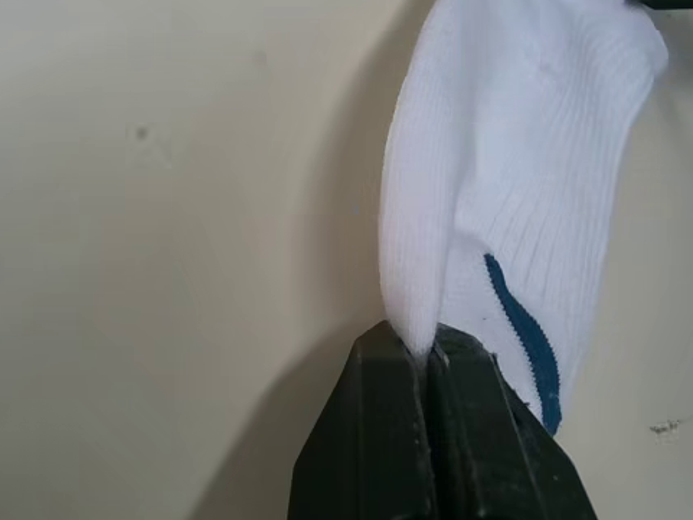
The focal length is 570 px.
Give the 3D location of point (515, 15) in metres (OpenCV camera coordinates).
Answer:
(0.044, -0.065, 0.152)

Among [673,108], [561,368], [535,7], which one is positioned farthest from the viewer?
[673,108]

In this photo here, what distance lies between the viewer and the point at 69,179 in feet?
0.270

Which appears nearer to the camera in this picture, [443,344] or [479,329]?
[443,344]

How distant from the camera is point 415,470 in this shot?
60 mm

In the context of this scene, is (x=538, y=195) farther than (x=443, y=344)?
Yes

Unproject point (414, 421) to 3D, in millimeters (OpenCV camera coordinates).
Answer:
(8, 19, 66)

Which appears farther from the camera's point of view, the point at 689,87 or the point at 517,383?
the point at 689,87

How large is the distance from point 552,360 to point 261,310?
0.064 metres

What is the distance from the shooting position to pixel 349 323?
9.7 cm

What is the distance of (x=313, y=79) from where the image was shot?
111 millimetres

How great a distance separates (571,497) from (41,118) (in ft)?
0.281

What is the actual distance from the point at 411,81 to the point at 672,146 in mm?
128

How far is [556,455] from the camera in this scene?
2.50 inches

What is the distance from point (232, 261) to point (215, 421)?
0.025 meters

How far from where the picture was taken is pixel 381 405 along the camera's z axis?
67 mm

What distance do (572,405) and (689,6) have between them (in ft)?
0.544

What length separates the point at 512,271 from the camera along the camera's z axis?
0.385 feet

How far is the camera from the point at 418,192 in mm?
100

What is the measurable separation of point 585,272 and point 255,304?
81 mm

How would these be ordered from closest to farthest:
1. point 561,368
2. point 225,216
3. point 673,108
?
1. point 225,216
2. point 561,368
3. point 673,108

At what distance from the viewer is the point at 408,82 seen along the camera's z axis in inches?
4.52

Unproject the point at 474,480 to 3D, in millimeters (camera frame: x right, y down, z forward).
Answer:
(13, 23, 59)
